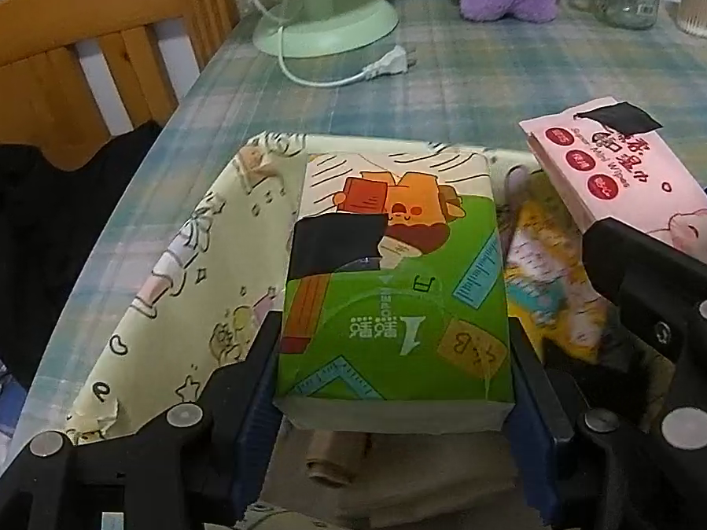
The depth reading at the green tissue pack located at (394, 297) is 10.4 centimetres.
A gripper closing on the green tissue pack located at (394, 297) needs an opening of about 5.0 centimetres.
